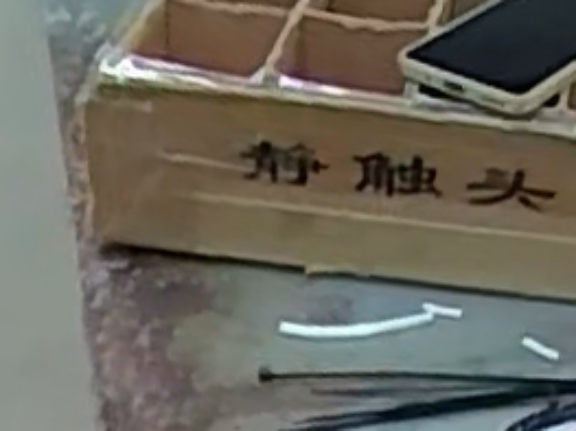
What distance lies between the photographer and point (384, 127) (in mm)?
677

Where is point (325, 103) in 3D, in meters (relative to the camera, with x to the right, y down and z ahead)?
(0.019, -0.055, 0.680)

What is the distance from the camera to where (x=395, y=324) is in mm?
688

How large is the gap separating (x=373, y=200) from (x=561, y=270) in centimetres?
10.5

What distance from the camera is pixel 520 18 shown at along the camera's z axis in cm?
84.4

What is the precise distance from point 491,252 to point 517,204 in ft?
0.106

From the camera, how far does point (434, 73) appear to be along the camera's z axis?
2.203ft

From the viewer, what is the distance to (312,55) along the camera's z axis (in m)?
0.767

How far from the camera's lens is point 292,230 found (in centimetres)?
71.2

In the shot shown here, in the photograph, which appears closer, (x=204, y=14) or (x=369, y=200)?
(x=369, y=200)

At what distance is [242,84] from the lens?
0.680m

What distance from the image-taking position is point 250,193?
705 millimetres

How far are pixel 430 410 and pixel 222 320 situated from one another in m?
0.121

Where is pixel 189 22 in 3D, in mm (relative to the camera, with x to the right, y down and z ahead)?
(-55, -109, 794)

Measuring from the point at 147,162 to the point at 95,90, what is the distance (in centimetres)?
4.5

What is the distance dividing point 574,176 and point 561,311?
7.4 cm

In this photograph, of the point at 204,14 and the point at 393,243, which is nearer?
the point at 393,243

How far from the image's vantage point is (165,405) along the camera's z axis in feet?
2.046

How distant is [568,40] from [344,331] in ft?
0.948

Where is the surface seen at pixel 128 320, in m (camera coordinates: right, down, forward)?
(-0.079, 0.052, 0.686)

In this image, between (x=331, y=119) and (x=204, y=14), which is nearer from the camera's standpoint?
(x=331, y=119)
